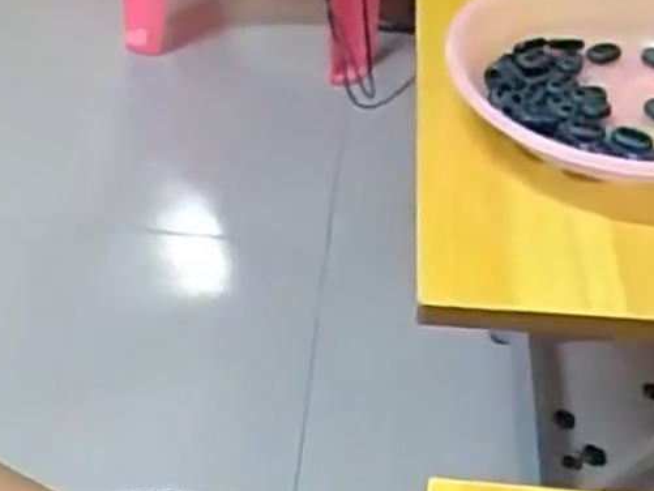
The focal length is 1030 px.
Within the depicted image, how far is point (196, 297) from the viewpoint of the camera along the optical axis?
5.030 feet

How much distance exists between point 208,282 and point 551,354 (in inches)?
21.47

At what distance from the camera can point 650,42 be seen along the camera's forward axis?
0.611m

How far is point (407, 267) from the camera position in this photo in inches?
49.01

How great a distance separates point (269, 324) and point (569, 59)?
90.2cm

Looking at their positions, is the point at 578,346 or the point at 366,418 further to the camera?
the point at 366,418

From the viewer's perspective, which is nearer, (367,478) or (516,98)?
(516,98)

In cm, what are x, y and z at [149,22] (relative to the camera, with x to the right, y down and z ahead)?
(-26.8, -33.6, 152.8)

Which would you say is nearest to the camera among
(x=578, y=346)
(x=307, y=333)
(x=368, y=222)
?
(x=578, y=346)

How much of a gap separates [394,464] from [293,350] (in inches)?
8.38

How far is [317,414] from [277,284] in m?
0.186

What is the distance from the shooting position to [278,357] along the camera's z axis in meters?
1.464

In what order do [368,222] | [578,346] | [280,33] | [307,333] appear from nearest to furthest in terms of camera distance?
1. [578,346]
2. [368,222]
3. [307,333]
4. [280,33]

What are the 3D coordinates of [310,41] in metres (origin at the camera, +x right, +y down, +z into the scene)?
(-0.026, -0.316, 1.571)

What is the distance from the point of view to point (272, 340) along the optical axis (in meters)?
1.452

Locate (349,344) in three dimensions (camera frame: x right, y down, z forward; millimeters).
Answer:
(29, 128, 1347)

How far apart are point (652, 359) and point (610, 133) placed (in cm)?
58.6

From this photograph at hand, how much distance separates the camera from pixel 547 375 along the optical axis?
1172 mm

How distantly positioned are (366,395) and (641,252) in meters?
0.853

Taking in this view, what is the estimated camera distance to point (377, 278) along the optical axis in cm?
127.5

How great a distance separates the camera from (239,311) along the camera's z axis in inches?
58.21

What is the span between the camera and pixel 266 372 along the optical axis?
148.7 cm

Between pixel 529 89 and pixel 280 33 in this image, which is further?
pixel 280 33
